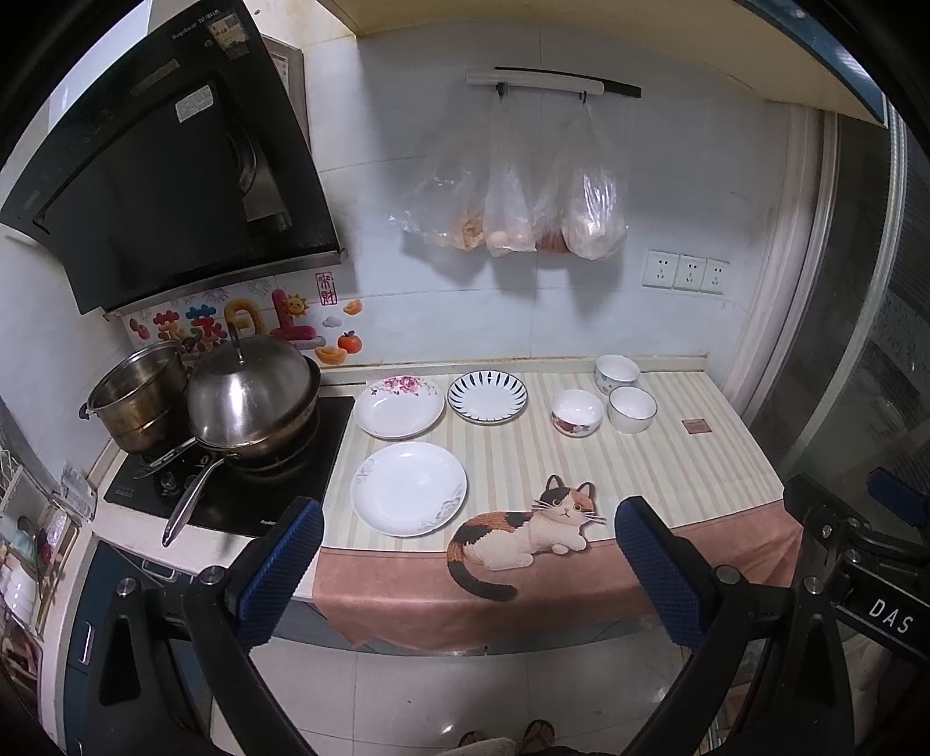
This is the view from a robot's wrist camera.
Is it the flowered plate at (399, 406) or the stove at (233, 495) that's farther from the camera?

Probably the flowered plate.

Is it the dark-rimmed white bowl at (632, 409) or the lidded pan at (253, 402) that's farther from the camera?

Probably the dark-rimmed white bowl.

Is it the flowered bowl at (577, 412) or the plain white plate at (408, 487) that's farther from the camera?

Probably the flowered bowl.

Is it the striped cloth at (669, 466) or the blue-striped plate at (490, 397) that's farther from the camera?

Probably the blue-striped plate.

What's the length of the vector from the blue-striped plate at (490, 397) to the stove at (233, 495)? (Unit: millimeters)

Straight line: 629mm.

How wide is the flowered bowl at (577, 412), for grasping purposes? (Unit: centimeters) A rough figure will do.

Best guess: 11cm.

